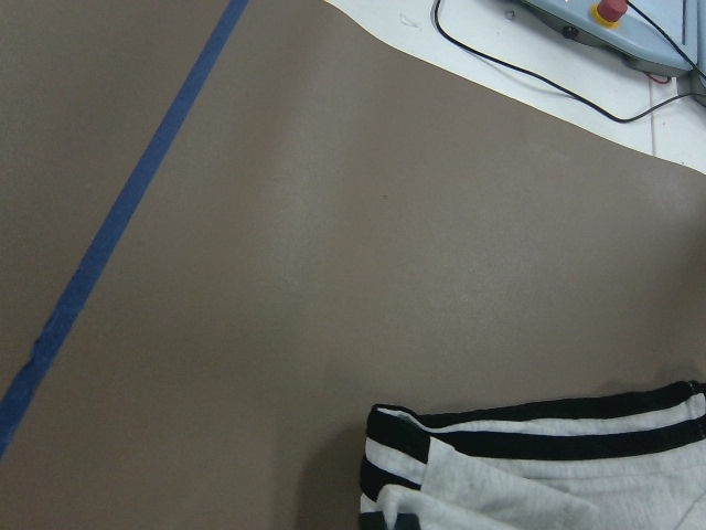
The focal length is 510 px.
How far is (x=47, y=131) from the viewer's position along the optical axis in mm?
251

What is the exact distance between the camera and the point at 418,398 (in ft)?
0.81

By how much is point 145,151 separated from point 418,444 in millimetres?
194

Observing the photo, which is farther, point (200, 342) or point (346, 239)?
point (346, 239)

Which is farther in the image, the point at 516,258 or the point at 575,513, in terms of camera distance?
the point at 516,258

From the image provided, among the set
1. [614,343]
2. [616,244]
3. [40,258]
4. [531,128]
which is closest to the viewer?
[40,258]

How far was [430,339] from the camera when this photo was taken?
263 millimetres

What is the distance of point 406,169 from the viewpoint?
0.30 m

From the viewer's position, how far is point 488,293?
284 millimetres

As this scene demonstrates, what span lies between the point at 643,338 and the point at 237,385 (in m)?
0.23

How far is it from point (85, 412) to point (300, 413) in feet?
0.29

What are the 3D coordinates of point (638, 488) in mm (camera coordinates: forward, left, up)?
(257, -143, -111)

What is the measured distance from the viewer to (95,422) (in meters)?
0.21

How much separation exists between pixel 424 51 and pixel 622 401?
0.38 m

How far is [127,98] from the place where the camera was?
10.67 inches

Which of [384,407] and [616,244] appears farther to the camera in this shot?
[616,244]

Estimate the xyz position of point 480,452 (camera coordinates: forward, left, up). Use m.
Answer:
(0.240, -0.059, -0.086)

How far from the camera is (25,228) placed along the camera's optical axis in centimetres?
22.9

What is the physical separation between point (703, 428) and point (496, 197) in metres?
0.17

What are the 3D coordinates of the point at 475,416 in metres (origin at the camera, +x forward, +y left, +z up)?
(0.251, -0.060, -0.073)

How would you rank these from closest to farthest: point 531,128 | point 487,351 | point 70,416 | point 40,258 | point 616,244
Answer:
1. point 70,416
2. point 40,258
3. point 487,351
4. point 616,244
5. point 531,128

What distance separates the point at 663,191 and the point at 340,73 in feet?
0.78

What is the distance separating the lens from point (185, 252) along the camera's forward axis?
24.6 centimetres
